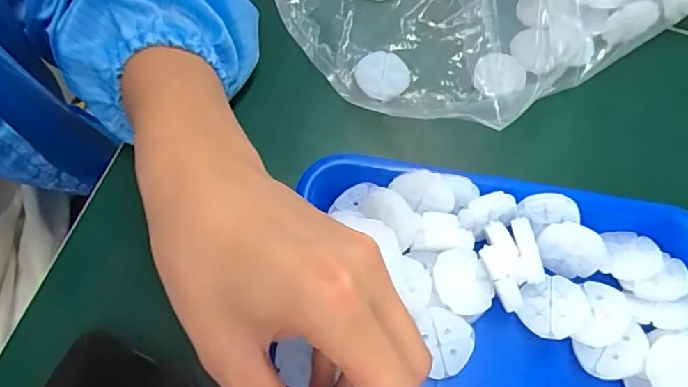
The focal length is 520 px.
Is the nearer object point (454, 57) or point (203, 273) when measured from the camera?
point (203, 273)

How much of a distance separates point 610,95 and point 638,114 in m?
0.027

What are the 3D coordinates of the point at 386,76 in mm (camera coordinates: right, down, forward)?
(29, -80, 359)

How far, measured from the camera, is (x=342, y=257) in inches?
7.49

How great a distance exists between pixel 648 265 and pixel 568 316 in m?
0.056

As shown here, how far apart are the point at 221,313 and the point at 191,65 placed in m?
0.147

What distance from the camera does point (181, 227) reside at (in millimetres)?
215

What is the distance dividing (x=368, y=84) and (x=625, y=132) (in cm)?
19.1

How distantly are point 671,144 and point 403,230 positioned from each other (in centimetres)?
23.4

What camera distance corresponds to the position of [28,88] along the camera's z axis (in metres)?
0.323

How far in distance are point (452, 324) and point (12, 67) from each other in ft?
0.950

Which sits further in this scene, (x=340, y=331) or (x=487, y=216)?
(x=487, y=216)

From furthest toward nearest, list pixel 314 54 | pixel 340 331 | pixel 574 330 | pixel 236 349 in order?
pixel 314 54, pixel 574 330, pixel 236 349, pixel 340 331

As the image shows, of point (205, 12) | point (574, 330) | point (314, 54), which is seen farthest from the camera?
point (314, 54)

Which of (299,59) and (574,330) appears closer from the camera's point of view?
(574,330)

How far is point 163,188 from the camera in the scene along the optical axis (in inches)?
8.95

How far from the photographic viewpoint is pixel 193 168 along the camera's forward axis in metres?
0.225

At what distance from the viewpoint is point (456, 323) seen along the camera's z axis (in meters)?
0.273

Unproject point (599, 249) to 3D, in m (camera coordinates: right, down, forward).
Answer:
(0.140, 0.031, 0.286)

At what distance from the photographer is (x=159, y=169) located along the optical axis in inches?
9.11

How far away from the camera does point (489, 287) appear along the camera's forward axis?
0.284m

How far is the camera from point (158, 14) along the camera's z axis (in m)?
0.288

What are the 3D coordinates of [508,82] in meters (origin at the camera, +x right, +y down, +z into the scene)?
(0.115, -0.078, 0.366)
